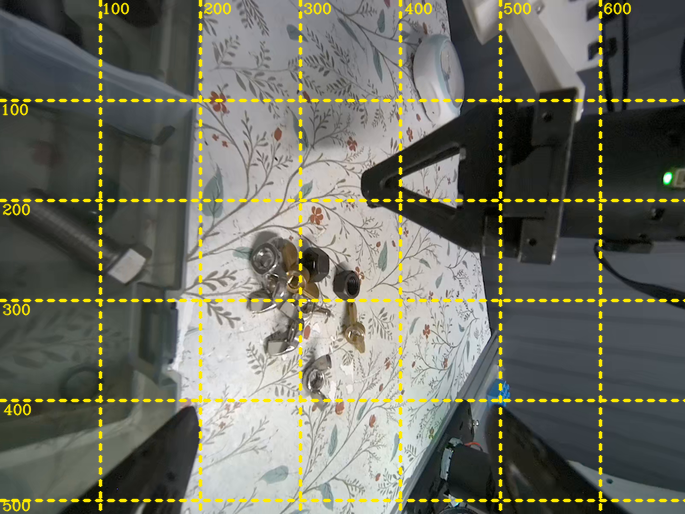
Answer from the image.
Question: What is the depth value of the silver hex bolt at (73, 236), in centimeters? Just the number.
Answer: 12.6

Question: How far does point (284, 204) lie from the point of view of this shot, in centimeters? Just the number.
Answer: 23.1

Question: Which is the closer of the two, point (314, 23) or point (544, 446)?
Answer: point (544, 446)

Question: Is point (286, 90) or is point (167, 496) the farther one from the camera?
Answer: point (286, 90)

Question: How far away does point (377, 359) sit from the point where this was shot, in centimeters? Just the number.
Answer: 31.2

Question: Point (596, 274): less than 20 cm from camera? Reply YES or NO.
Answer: NO

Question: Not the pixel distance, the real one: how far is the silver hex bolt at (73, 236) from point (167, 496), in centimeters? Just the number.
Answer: 10.9

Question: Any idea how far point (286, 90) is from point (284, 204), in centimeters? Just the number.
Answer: 8.8

